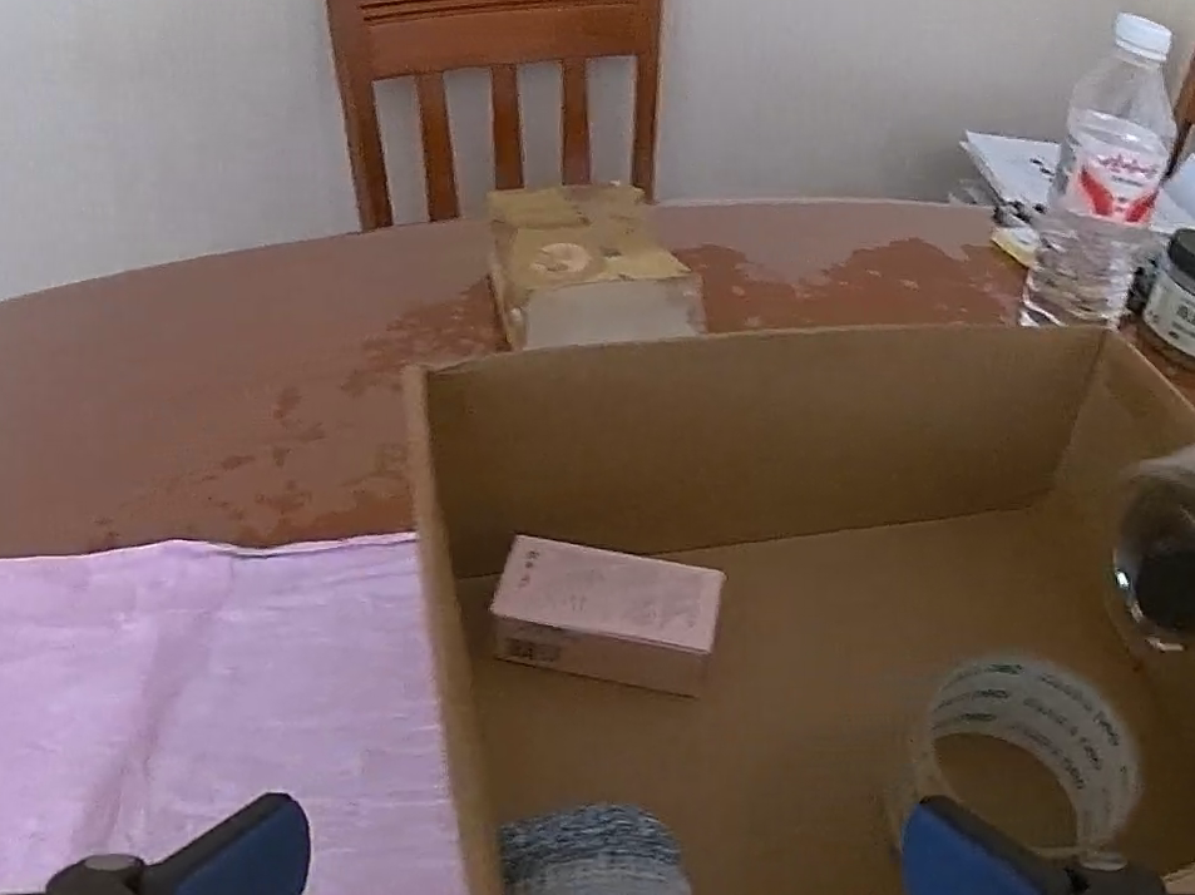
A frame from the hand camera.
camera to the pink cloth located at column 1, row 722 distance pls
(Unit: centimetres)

I'd estimate 30.4cm.

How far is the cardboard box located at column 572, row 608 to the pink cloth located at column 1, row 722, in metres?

Close to 0.227m.

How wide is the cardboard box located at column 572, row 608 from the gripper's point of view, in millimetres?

It's about 46mm across.

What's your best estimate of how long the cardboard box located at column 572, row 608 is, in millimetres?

About 77mm.

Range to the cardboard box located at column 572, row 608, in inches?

It's about 12.7in away.

